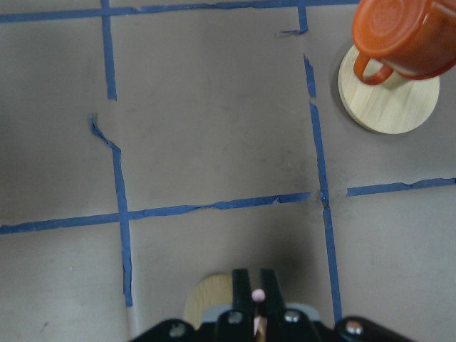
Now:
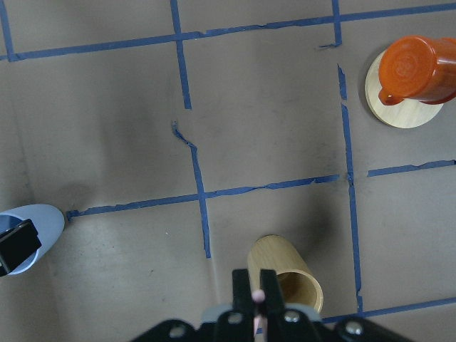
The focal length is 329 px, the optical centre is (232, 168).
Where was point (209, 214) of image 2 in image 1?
[133, 242]
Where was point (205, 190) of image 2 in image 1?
[129, 209]
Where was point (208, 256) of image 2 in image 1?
[128, 304]
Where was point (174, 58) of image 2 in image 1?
[98, 36]
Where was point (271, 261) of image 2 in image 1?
[207, 307]
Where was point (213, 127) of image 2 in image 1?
[144, 125]
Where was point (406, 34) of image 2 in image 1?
hidden
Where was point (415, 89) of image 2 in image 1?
[402, 43]
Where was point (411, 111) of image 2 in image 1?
[397, 112]
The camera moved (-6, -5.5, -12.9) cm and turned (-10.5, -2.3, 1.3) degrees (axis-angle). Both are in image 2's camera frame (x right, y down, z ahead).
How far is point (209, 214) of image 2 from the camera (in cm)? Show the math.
Same point in image 1: (133, 242)
Lens distortion: small
Without the rotation = (133, 242) rotated by (10.5, 2.3, -1.3) degrees = (150, 182)
Disparity in x = 150 - 209 = -59 px
Pixels from centre = 150 - 232 = -82 px
Depth = (focal length * move right - pixels from centre * move ahead) / disparity = (329 * (-6) - (-82) * (-12.9)) / (-59) = (-1974 - 1057.8) / (-59) = -3031.8 / (-59) = 51.4 cm
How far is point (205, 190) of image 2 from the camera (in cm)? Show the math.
Same point in image 1: (129, 209)
Lens distortion: small
Without the rotation = (129, 209) rotated by (10.5, 2.3, -1.3) degrees = (144, 150)
Disparity in x = 144 - 205 = -61 px
Pixels from centre = 144 - 232 = -88 px
Depth = (focal length * move right - pixels from centre * move ahead) / disparity = (329 * (-6) - (-88) * (-12.9)) / (-61) = (-1974 - 1135.2) / (-61) = -3109.2 / (-61) = 51.0 cm
